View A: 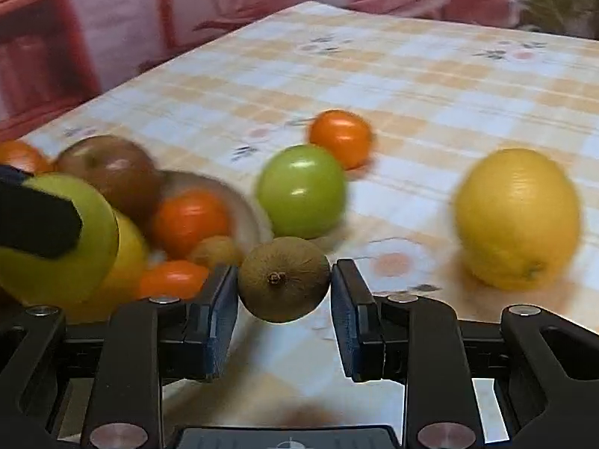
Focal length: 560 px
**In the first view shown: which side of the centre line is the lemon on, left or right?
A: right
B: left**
A

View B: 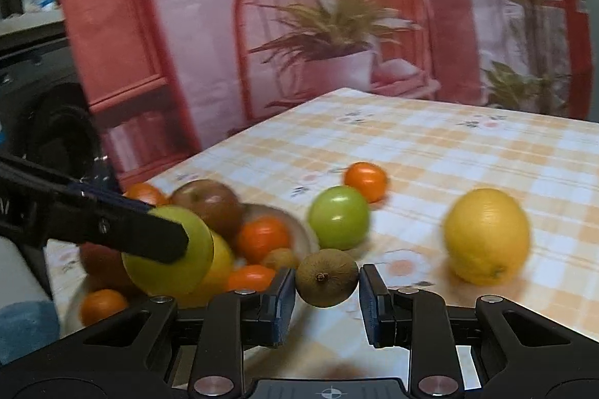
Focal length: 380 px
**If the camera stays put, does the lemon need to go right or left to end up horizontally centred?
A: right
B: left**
B

